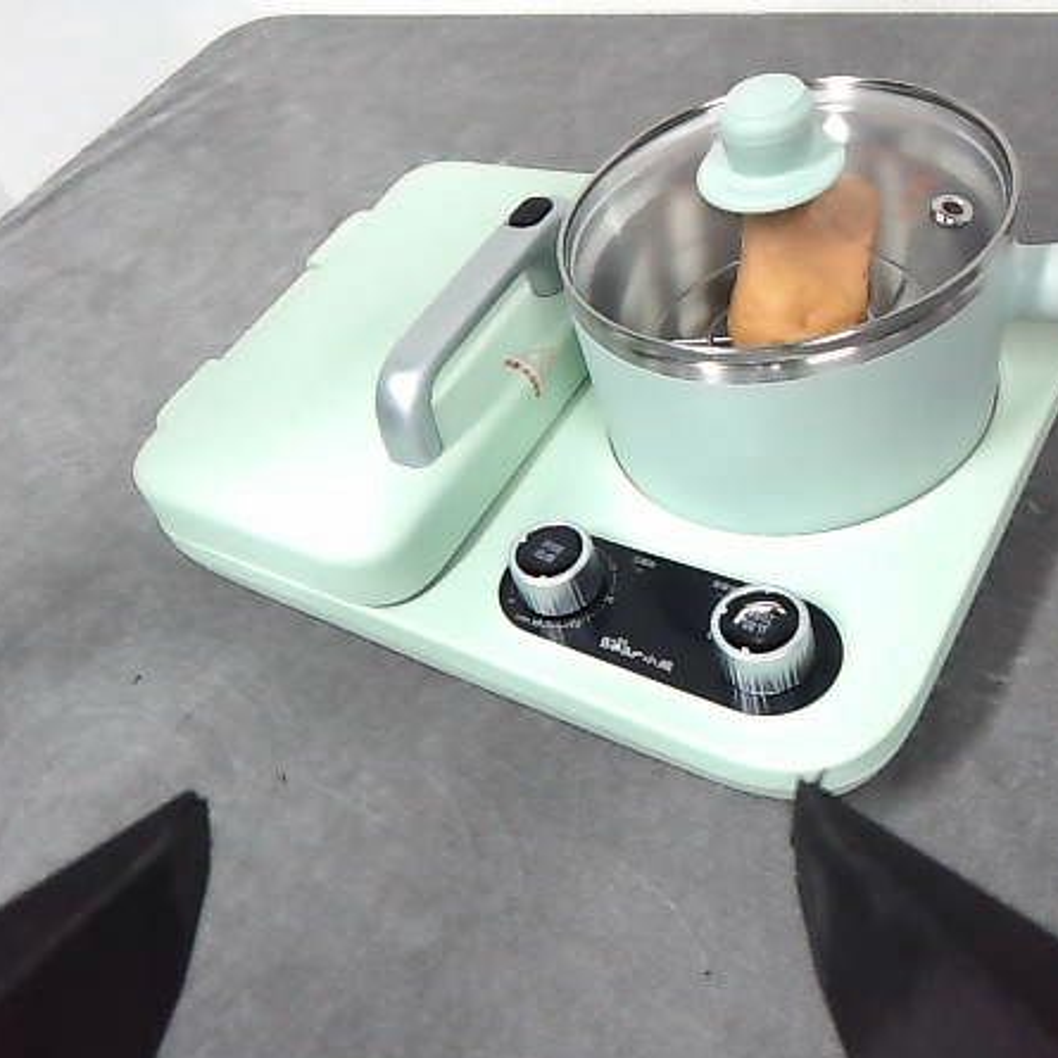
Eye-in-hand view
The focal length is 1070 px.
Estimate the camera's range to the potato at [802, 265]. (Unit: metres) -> 0.374 m.
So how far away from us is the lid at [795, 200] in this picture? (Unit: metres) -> 0.357 m.
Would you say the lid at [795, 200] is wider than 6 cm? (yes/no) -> Yes.
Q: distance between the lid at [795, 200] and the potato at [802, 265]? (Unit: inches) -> 1.0 in.
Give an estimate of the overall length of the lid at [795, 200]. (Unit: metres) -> 0.152 m.
